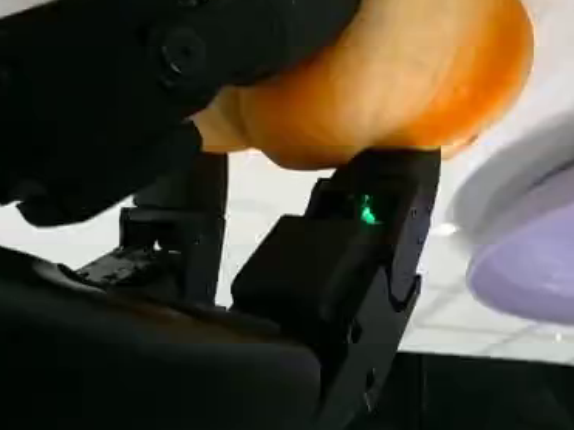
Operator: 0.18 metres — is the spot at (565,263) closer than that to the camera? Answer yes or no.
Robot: no
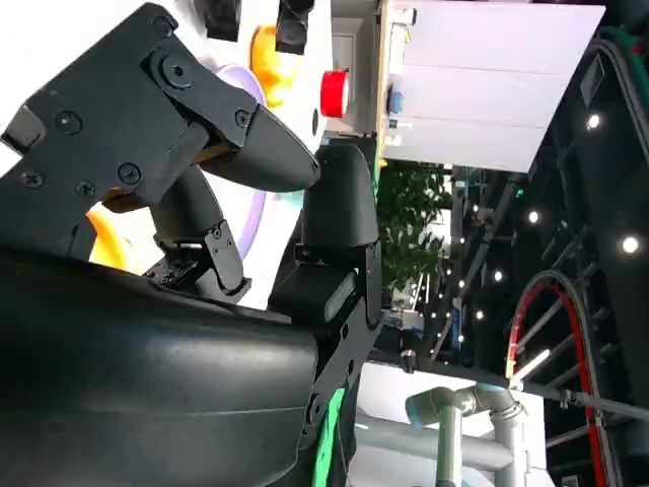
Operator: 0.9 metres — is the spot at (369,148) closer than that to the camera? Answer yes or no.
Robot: no
